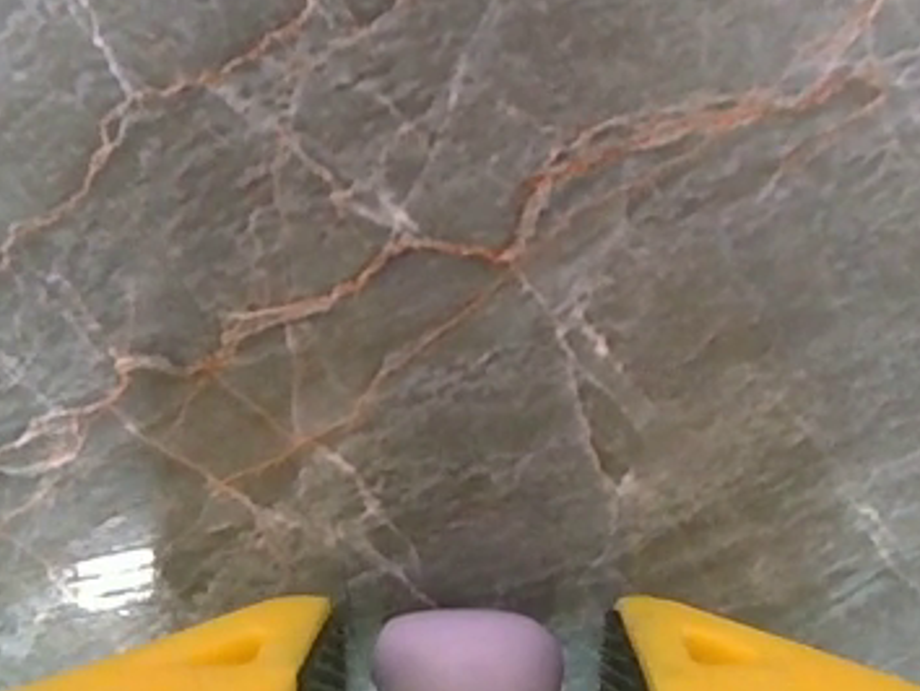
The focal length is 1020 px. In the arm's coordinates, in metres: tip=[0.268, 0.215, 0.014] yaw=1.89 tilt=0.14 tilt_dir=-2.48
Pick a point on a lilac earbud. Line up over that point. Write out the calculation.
Lilac earbud: pixel (469, 679)
Spot straight below the gripper: (477, 643)
Gap right in the image ≈ 0.000 m
Gap up in the image ≈ 0.004 m
Image right, in the arm's axes = (cos(yaw), sin(yaw)) = (cos(1.89), sin(1.89)) = (-0.314, 0.949)
Image up, in the arm's axes = (-sin(yaw), cos(yaw)) = (-0.949, -0.314)
Move = gap right × image right + gap up × image up = 0.000 × (-0.314, 0.949) + 0.004 × (-0.949, -0.314) = (-0.004, -0.001) m
Goal = tip + move = (0.268, 0.215) + (-0.004, -0.001) = (0.264, 0.214) m
Distance to move = √((-0.004)² + (-0.001)²) = 0.004 m
Already lined up (within 0.02 m)? 0.004 < 0.02, so yes
